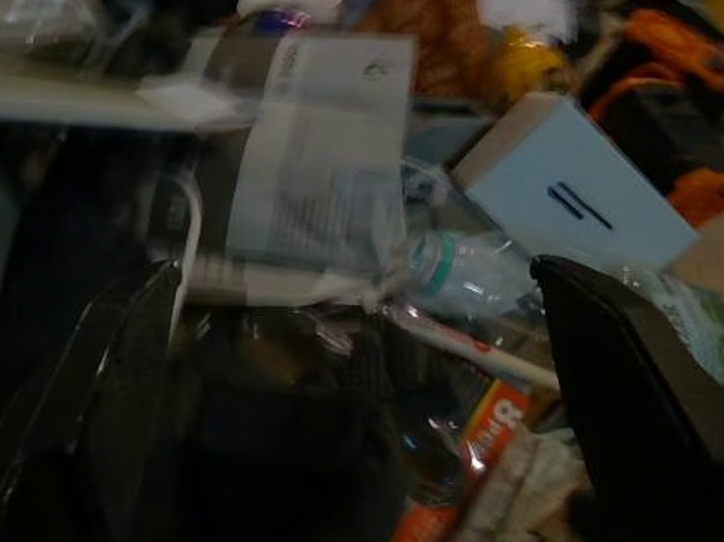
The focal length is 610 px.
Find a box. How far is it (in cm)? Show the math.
Position in the image: (547, 174)
Opposite edges: (497, 124), (626, 261)
Apparent size = sqrt((626 - 497)**2 + (261 - 124)**2) = 188 px
Actual size ~ 9.1 cm
Distance = focal length * actual size / apparent size = 610 * 9.1 / 188 = 29.5 cm
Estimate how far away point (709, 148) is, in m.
0.337
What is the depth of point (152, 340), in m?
0.093
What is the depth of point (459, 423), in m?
0.218
